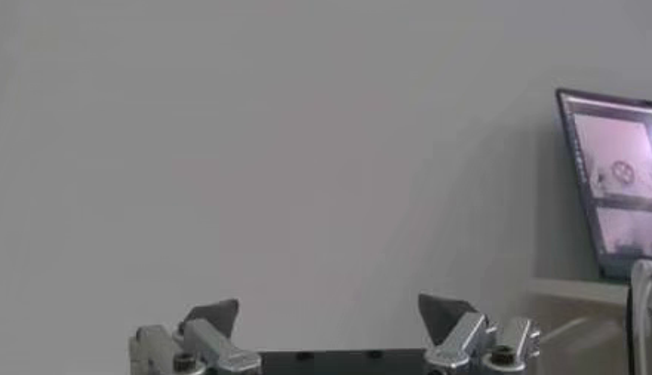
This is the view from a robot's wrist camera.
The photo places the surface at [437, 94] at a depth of 69 cm.
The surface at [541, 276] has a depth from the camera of 70 cm.
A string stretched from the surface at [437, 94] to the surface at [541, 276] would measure 30 cm.
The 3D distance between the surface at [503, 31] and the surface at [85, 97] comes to 58 cm.
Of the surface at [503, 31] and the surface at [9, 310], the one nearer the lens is the surface at [9, 310].
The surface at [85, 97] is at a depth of 57 cm.
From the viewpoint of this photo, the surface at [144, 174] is 58 cm away.
